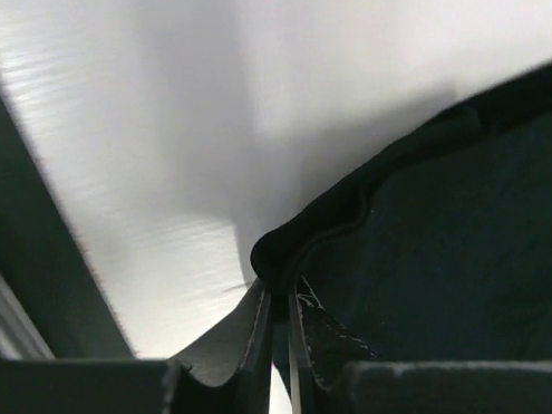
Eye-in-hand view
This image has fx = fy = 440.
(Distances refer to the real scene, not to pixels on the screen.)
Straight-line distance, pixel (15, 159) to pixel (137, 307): 6.8 cm.
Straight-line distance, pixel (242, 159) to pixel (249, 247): 3.6 cm.
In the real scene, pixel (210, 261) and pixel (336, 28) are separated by 9.1 cm, point to point.
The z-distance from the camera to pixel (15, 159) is 13.0 cm.
